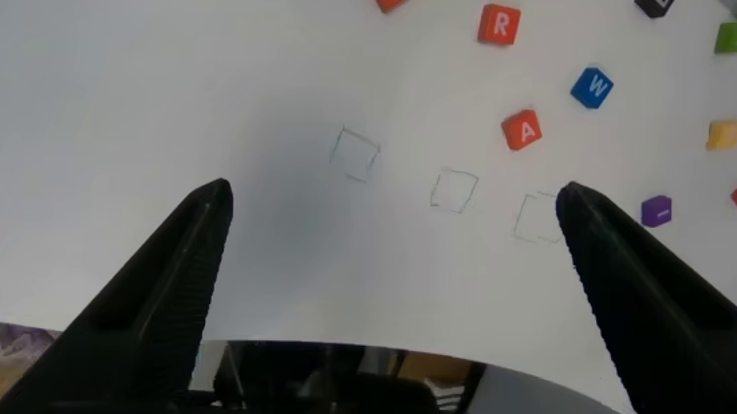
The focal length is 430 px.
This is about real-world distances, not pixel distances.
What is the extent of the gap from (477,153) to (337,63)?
0.166 m

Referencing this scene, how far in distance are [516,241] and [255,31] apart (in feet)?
1.123

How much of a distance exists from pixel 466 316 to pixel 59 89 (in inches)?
17.42

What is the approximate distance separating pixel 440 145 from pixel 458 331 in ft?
0.725

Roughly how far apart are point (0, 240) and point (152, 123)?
0.150 metres

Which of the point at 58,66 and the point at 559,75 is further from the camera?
the point at 559,75

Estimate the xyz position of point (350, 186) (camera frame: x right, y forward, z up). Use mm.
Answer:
(-17, 406, 19)

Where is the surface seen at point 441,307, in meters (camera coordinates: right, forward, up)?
(0.081, 0.481, -0.112)

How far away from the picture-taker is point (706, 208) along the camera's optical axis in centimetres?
56.1

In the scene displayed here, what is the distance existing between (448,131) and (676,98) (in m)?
0.282

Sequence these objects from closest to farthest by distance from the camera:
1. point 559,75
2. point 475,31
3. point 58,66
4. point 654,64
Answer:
point 58,66 < point 475,31 < point 559,75 < point 654,64

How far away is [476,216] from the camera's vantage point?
1.501 ft

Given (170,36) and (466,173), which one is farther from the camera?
(466,173)

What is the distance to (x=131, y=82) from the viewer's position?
32.7cm

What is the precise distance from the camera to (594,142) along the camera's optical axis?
47.4 cm

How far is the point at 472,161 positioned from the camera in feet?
1.429

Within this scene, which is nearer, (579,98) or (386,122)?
(386,122)

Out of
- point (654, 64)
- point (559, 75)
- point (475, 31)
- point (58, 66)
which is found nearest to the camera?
point (58, 66)

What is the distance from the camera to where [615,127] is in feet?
1.565

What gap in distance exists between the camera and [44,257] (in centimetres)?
34.4

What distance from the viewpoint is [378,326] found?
0.464 meters

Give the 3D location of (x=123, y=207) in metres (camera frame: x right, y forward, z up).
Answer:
(-0.202, 0.351, 0.000)

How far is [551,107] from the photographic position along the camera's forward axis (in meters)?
0.444
